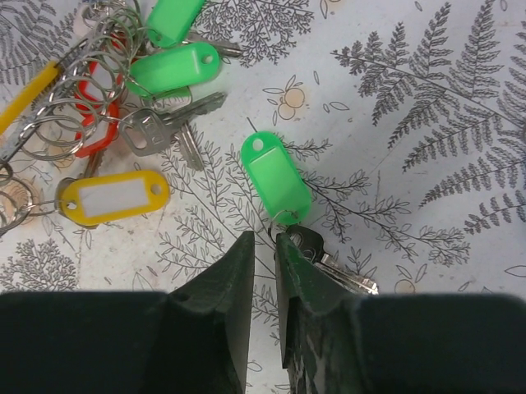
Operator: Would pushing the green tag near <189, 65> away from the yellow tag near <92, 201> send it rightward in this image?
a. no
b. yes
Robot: b.
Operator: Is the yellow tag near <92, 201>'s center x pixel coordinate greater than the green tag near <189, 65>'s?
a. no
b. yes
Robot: a.
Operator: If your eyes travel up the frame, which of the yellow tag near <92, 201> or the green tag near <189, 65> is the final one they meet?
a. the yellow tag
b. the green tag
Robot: b.
